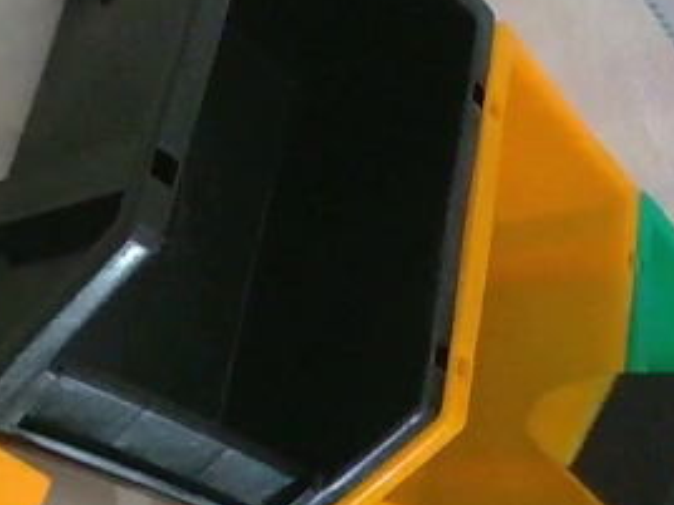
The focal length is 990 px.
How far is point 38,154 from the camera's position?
255 mm

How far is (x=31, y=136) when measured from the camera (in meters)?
0.264

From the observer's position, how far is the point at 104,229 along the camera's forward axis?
0.217 metres

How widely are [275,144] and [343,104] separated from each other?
0.029 metres

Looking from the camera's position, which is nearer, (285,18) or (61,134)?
(61,134)

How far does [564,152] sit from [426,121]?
0.093 m

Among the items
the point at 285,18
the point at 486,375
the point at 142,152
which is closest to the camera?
the point at 142,152

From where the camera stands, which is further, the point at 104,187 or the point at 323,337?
the point at 323,337

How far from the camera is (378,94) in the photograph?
337 millimetres

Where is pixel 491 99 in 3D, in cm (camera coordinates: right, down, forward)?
(4.9, -4.9, 32.7)

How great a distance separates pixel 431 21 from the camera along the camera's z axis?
333 millimetres

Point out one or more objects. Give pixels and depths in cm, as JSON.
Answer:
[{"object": "black bin", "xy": [292, 202], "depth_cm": 34.2}]

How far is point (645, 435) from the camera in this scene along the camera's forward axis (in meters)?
0.321

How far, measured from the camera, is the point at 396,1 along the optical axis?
0.327 metres

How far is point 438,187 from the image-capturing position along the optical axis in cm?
30.6

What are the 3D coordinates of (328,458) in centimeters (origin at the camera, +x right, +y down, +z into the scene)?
(-0.3, 6.0, 28.6)

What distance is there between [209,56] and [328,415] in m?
0.118
